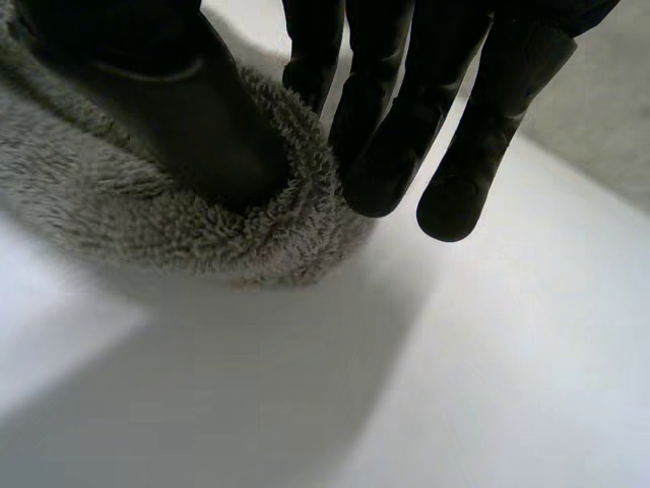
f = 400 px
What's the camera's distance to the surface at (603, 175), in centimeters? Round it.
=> 58 centimeters.
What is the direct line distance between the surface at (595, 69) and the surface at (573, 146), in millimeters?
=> 105 millimeters.
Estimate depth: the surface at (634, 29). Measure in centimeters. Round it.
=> 51 centimeters.
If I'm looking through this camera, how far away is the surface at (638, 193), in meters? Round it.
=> 0.57 meters.
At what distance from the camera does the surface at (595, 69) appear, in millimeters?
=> 541 millimeters.
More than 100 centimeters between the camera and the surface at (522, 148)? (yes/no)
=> No.
